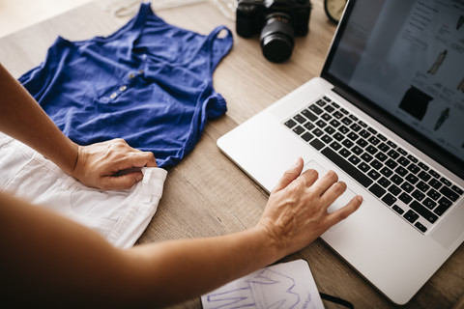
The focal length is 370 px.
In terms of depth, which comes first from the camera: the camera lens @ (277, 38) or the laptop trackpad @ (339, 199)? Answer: laptop trackpad
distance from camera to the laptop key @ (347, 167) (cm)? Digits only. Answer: 54.3
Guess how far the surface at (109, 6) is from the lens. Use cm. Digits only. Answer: 81.7
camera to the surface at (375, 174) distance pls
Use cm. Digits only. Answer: 53.3
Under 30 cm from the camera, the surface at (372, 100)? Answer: No
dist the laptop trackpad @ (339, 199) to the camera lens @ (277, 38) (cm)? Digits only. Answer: 32.5
